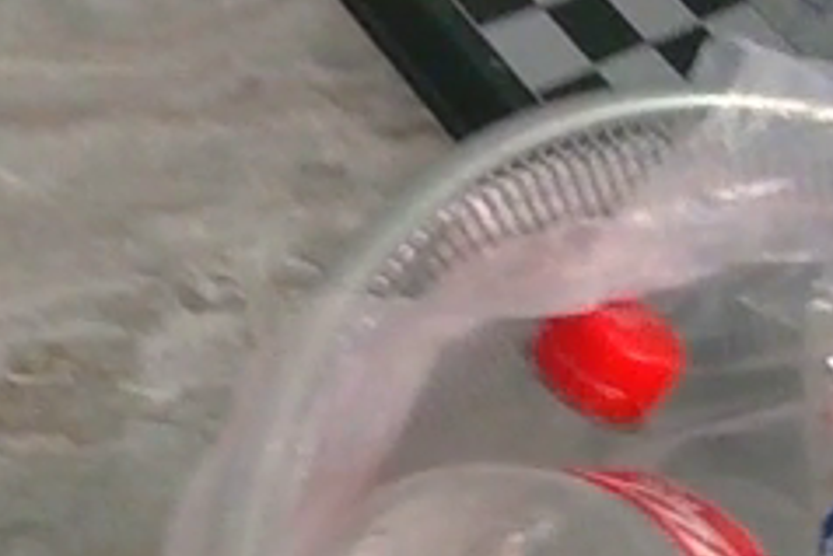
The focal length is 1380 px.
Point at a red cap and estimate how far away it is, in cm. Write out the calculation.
Position in the image: (614, 361)
Edge pixels: (565, 400), (654, 311)
Apparent size = sqrt((654 - 565)**2 + (400 - 311)**2) = 126 px
Real size ~ 2.7 cm
Depth = focal length * real size / apparent size = 1380 * 2.7 / 126 = 29.6 cm
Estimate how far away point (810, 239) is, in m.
0.291
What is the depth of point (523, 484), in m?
0.192
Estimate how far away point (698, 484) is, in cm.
29.5
